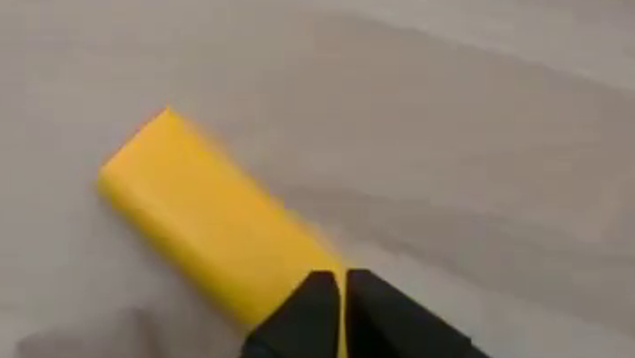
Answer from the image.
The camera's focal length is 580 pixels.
Operator: Along the viewing direction, how far away is the yellow block at (209,220)?
[1] 12.5 cm
[2] 18.7 cm
Robot: 1
Operator: Find the depth of point (80,53).
[1] 23.3 cm
[2] 14.4 cm
[3] 5.5 cm
[4] 8.9 cm
Robot: 2
Operator: Check: point (193,204) nearer than 20 cm to camera?
[1] No
[2] Yes
Robot: 2
Operator: Quick one: depth of point (304,101)?
[1] 15.2 cm
[2] 7.5 cm
Robot: 1
Operator: Report the depth value at point (180,177).
[1] 17.9 cm
[2] 8.9 cm
[3] 12.6 cm
Robot: 3
